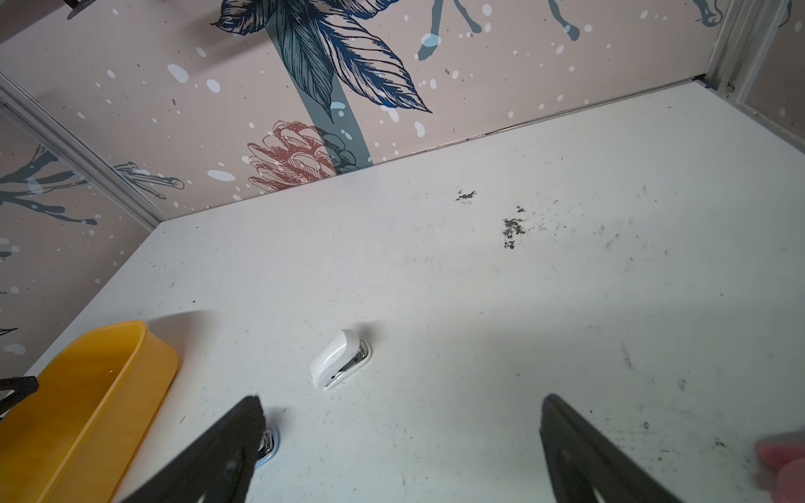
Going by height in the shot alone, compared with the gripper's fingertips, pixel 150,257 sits higher.
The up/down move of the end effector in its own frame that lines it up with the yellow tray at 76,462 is 8.1 inches down.
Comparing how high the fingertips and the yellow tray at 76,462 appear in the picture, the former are higher.
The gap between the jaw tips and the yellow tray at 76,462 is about 15.0 inches.
